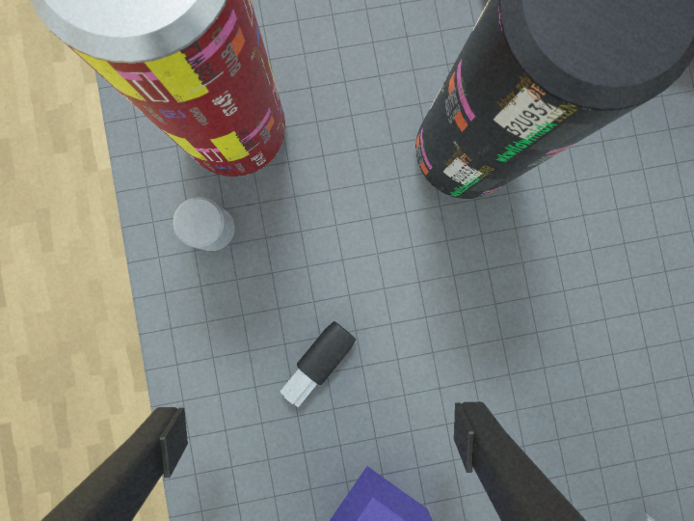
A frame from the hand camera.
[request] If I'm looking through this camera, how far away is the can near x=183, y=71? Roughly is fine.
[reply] Estimated at 13 cm.
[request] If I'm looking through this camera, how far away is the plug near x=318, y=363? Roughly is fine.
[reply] Estimated at 23 cm.
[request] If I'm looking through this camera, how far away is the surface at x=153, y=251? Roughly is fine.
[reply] Estimated at 24 cm.
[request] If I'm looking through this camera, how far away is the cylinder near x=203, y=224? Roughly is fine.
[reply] Estimated at 22 cm.
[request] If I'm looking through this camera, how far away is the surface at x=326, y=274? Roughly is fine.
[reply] Estimated at 25 cm.
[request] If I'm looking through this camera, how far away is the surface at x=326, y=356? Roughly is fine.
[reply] Estimated at 23 cm.
